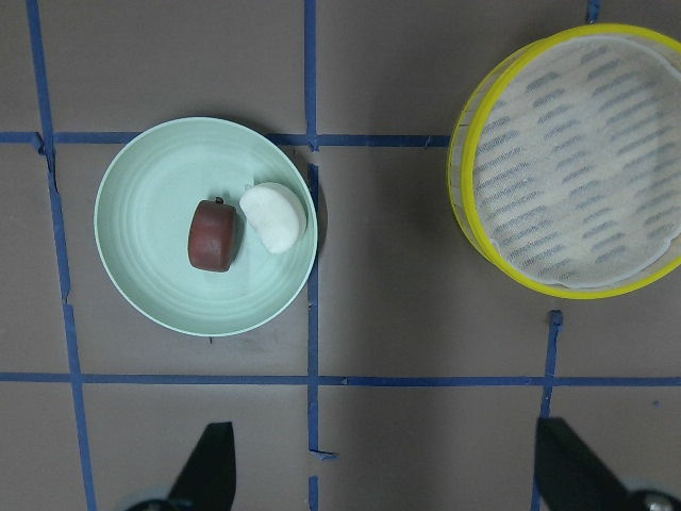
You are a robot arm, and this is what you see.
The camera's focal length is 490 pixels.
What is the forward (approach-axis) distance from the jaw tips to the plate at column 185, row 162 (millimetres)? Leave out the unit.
300
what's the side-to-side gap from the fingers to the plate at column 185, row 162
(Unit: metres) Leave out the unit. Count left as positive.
0.158
